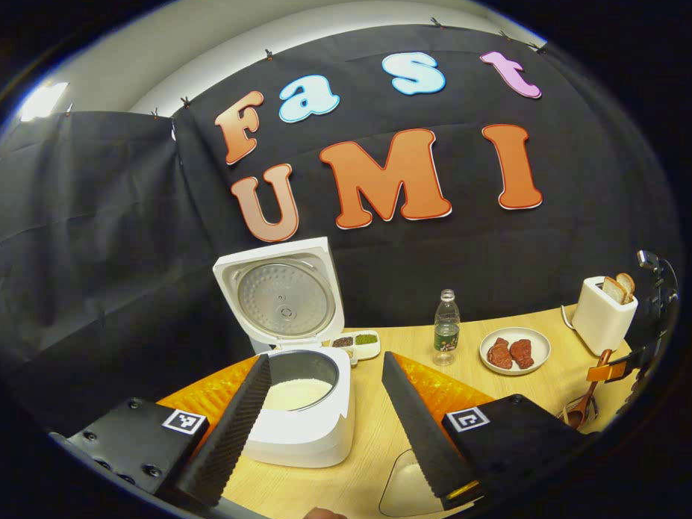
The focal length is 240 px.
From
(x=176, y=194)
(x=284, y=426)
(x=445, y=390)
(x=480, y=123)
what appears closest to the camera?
(x=445, y=390)

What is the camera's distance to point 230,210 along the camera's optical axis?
3.109 ft

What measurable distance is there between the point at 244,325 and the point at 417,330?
53.0 cm

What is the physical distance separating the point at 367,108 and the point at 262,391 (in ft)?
2.578

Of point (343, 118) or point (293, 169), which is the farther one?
point (293, 169)

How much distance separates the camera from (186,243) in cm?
86.4

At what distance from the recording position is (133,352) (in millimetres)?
510

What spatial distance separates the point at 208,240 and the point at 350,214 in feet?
2.341

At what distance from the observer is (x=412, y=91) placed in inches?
20.59

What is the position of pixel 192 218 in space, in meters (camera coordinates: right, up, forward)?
(-0.705, 0.222, 0.923)

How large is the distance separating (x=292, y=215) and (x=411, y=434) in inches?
32.28

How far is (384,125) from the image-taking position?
597mm

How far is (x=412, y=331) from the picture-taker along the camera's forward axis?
71.9 centimetres

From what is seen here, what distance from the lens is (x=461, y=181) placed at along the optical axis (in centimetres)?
57.7

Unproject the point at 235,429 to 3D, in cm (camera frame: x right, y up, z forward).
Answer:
(-4.4, -8.2, 6.8)

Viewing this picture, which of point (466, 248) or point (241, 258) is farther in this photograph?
point (466, 248)

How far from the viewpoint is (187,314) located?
2.567ft

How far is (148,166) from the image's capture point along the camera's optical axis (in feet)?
2.352

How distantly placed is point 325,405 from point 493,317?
630 mm

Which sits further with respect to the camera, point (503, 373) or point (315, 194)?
point (315, 194)

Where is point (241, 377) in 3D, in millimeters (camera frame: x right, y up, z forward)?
(-55, -73, 105)

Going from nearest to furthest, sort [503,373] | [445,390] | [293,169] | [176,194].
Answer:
[445,390] → [503,373] → [293,169] → [176,194]

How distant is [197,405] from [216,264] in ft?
1.311
